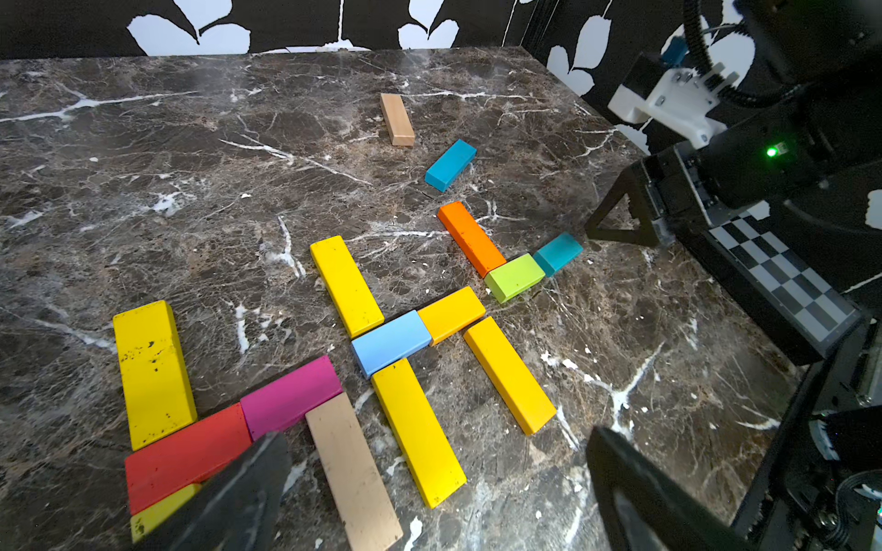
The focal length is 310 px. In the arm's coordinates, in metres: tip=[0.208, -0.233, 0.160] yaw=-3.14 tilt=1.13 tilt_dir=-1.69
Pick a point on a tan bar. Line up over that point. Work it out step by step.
Tan bar: at (353, 471)
Spot straight below the gripper: (383, 480)
Gap right in the picture: about -0.020 m
Gap up in the picture: about 0.005 m
Picture right, in the arm's axes = (cos(yaw), sin(yaw)) = (cos(-3.14), sin(-3.14)) = (-1.000, -0.002)
Picture up, in the arm's axes = (-sin(yaw), cos(yaw)) = (0.002, -1.000)
Move = gap right * picture right + gap up * picture up = -0.020 * (-1.000, -0.002) + 0.005 * (0.002, -1.000) = (0.020, -0.005) m
Target = tip + move = (0.208, -0.233) + (0.020, -0.005) = (0.228, -0.238) m
Distance to move = sqrt(0.020^2 + (-0.005)^2) = 0.021 m
Lined up before the move (within 0.02 m)? 0.021 >= 0.02, so no
